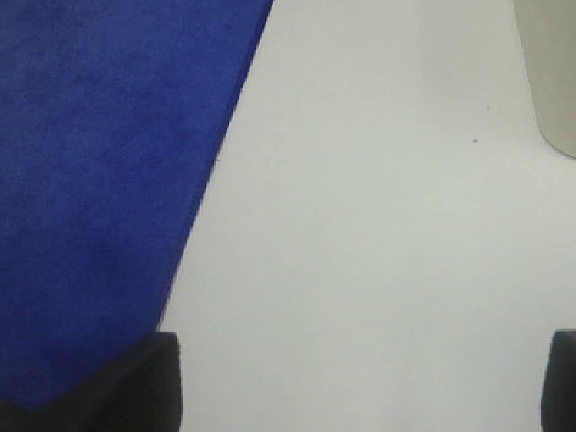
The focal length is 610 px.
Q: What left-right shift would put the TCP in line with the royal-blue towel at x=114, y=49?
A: left: 17.3 centimeters
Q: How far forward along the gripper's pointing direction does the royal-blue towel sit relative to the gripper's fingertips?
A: 36.3 centimeters
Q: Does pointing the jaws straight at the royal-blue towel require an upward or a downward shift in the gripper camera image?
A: up
